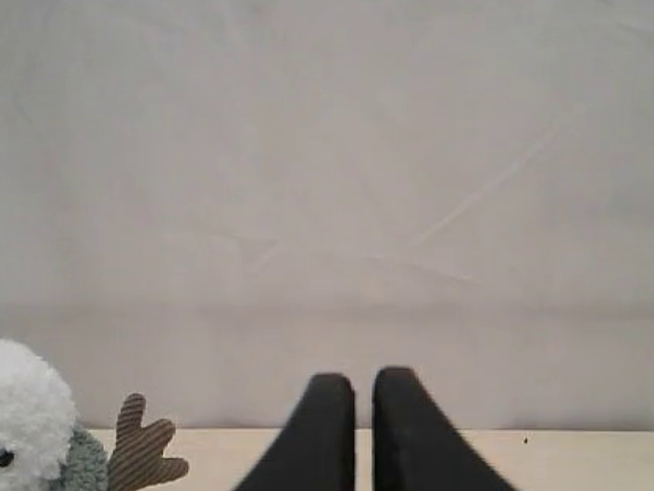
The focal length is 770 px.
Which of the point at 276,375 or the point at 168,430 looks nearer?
the point at 168,430

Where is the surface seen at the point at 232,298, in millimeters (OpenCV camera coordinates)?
(-87, 50, 717)

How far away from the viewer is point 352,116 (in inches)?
26.62

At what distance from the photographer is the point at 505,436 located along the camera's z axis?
718mm

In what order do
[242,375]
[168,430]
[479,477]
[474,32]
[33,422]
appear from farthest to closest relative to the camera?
[242,375] → [474,32] → [168,430] → [33,422] → [479,477]

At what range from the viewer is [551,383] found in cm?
72.4

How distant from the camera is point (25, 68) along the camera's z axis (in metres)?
0.676

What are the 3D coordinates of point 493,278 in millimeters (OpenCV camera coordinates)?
(152, 30, 704)

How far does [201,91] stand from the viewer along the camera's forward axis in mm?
676

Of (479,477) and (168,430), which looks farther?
(168,430)

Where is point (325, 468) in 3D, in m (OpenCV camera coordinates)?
(0.000, 0.025, 0.086)

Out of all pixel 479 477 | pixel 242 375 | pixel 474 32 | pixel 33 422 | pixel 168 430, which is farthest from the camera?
pixel 242 375

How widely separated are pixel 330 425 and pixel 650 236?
2.165 feet

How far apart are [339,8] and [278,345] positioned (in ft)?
1.012

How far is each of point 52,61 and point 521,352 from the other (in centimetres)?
49.3

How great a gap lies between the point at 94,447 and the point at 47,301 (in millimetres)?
324

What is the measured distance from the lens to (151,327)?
72.5 cm

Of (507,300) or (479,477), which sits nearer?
(479,477)

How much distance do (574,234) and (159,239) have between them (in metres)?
0.375

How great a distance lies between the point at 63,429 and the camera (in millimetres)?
403

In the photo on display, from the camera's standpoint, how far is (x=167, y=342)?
28.68 inches

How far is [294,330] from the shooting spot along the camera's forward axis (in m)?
0.722

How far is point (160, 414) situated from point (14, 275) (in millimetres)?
188
